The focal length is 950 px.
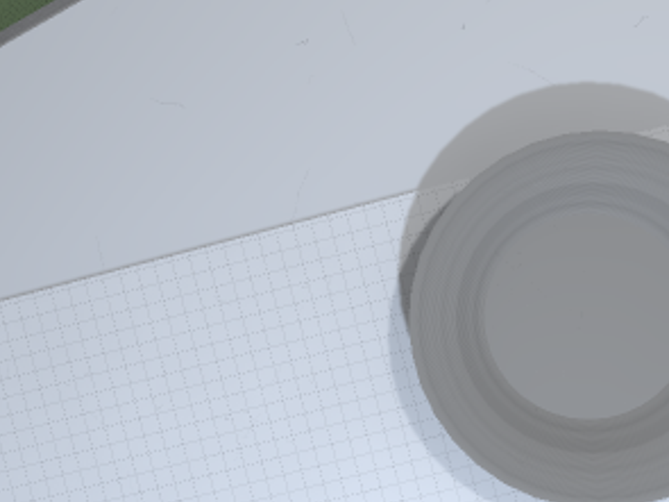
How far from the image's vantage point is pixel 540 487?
43.6 centimetres

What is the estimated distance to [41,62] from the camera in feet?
1.449

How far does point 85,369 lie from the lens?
446mm

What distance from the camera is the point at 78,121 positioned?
1.454 ft

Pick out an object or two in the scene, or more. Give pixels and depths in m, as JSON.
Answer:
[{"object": "plate", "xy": [602, 319], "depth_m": 0.450}]

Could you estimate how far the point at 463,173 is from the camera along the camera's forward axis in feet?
1.479
